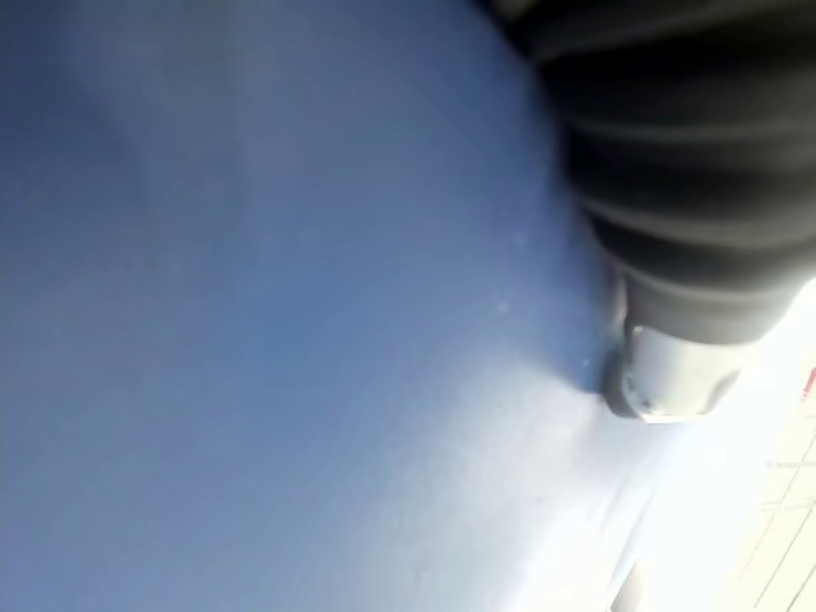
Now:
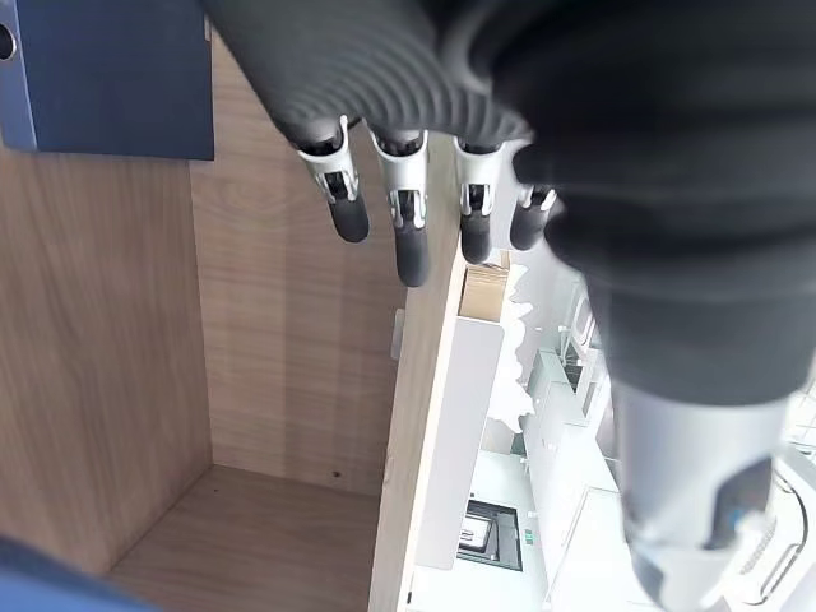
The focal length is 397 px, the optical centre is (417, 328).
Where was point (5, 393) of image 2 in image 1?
out of view
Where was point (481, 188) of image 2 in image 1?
moved
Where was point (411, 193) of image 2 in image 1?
moved
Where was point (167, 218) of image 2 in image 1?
out of view
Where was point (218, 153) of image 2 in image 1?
out of view
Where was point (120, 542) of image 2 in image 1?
out of view
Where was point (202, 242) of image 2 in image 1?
out of view
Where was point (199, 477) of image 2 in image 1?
out of view
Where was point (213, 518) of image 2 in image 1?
out of view
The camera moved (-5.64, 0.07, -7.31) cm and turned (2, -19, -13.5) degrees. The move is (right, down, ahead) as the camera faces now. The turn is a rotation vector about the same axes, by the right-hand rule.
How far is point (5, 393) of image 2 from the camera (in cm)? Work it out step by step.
Same point in image 1: out of view, so can't triangulate
Depth by eye ~ 31.1 cm
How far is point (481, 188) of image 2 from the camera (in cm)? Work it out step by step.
Same point in image 1: it moved, so can't triangulate
Depth by eye ~ 12.3 cm
